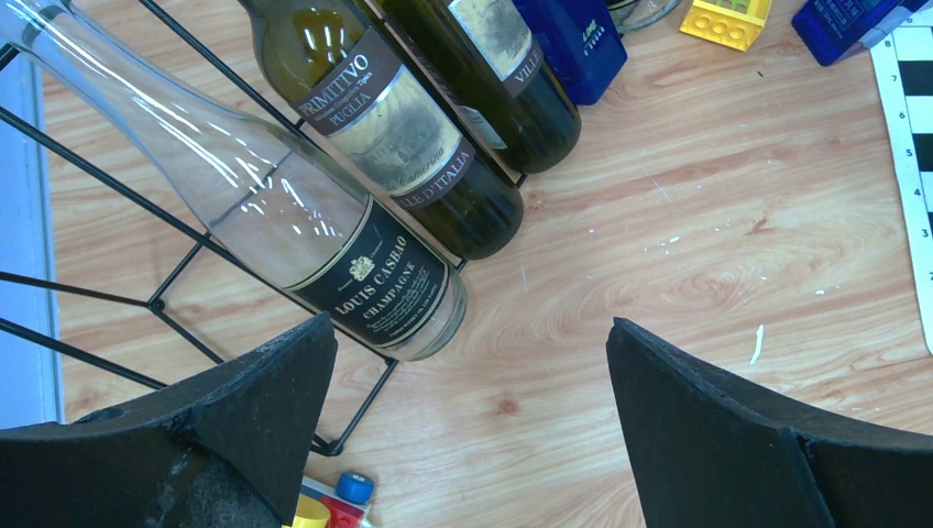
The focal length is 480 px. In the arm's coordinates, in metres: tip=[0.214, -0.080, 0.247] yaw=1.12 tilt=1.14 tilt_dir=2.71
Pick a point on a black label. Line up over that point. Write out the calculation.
Black label: at (377, 286)
Going straight down, the gripper lands at: (482, 364)
Offset right in the image ≈ -0.062 m
Offset up in the image ≈ 0.040 m
Image right, in the arm's axes = (cos(yaw), sin(yaw)) = (cos(1.12), sin(1.12)) = (0.436, 0.900)
Image up, in the arm's axes = (-sin(yaw), cos(yaw)) = (-0.900, 0.436)
Move = offset right · image right + offset up · image up = -0.062 · (0.436, 0.900) + 0.040 · (-0.900, 0.436) = (-0.063, -0.038) m
Goal = tip + move = (0.214, -0.080) + (-0.063, -0.038) = (0.151, -0.118) m
Distance to move = √((-0.063)² + (-0.038)²) = 0.074 m
Lined up before the move (within 0.02 m)? 0.074 ≥ 0.02, so no
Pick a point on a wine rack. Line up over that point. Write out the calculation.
Wine rack: at (325, 448)
Going straight down, the gripper lands at: (482, 364)
Offset right in the image ≈ -0.119 m
Offset up in the image ≈ -0.064 m
Image right, in the arm's axes = (cos(yaw), sin(yaw)) = (cos(1.12), sin(1.12)) = (0.436, 0.900)
Image up, in the arm's axes = (-sin(yaw), cos(yaw)) = (-0.900, 0.436)
Move = offset right · image right + offset up · image up = -0.119 · (0.436, 0.900) + (-0.064) · (-0.900, 0.436) = (0.006, -0.135) m
Goal = tip + move = (0.214, -0.080) + (0.006, -0.135) = (0.220, -0.215) m
Distance to move = √(0.006² + (-0.135)²) = 0.135 m
Lined up before the move (within 0.02 m)? 0.135 ≥ 0.02, so no
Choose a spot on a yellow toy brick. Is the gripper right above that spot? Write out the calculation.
Yellow toy brick: at (730, 26)
Going straight down, the gripper lands at: (482, 364)
Offset right in the image ≈ 0.221 m
Offset up in the image ≈ 0.294 m
Image right, in the arm's axes = (cos(yaw), sin(yaw)) = (cos(1.12), sin(1.12)) = (0.436, 0.900)
Image up, in the arm's axes = (-sin(yaw), cos(yaw)) = (-0.900, 0.436)
Move = offset right · image right + offset up · image up = 0.221 · (0.436, 0.900) + 0.294 · (-0.900, 0.436) = (-0.168, 0.327) m
Goal = tip + move = (0.214, -0.080) + (-0.168, 0.327) = (0.046, 0.247) m
Distance to move = √((-0.168)² + 0.327²) = 0.368 m
Lined up (within 0.02 m)? 0.368 ≥ 0.02, so no
